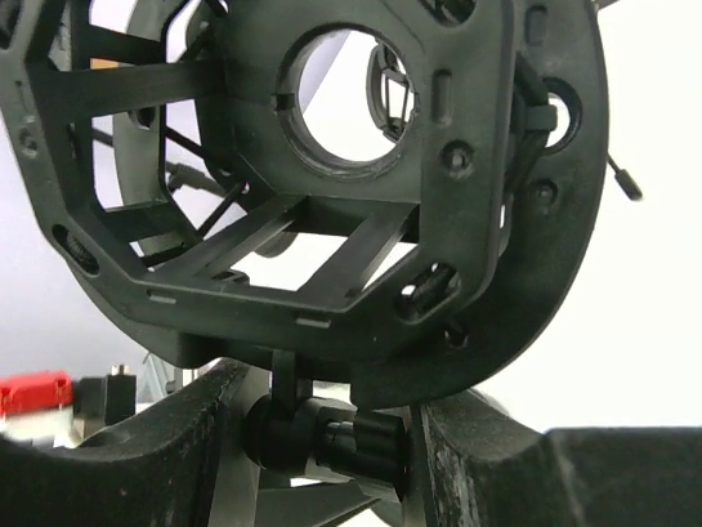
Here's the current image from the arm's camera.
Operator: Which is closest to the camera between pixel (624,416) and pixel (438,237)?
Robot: It's pixel (438,237).
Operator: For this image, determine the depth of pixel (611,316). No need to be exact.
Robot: It's roughly 33 cm from the lens.
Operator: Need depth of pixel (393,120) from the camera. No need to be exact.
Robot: Roughly 27 cm from the viewpoint.
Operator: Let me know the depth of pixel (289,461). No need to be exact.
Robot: Around 10 cm.
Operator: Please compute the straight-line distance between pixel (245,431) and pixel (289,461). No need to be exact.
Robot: 1 cm or so.
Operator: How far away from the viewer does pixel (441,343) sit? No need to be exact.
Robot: Roughly 8 cm.
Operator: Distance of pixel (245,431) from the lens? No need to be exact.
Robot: Looks like 10 cm.
